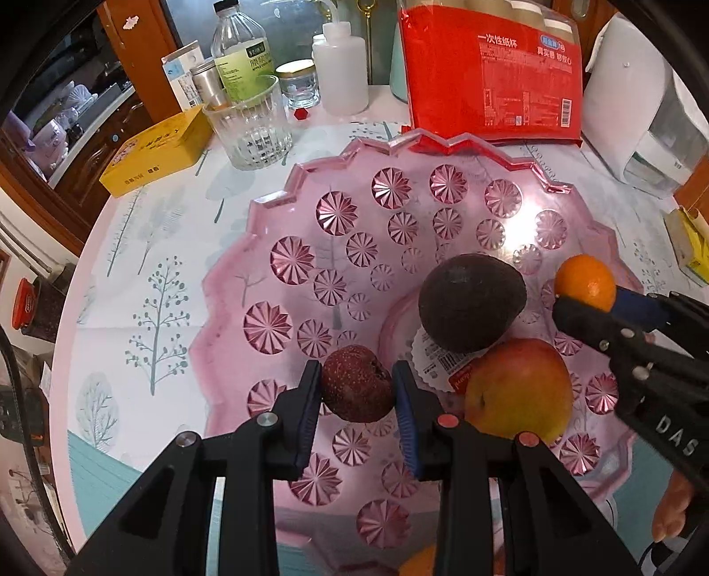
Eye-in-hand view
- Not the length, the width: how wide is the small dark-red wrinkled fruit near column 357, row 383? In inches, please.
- 1 inch.
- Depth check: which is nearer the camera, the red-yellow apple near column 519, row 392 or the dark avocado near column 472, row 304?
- The red-yellow apple.
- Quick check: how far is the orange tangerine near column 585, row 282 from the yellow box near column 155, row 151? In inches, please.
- 17 inches.
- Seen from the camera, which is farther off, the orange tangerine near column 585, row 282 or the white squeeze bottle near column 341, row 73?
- The white squeeze bottle.
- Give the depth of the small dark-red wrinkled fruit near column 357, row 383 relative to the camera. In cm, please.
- 10 centimetres.
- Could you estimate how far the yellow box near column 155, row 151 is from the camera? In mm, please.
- 244 millimetres.
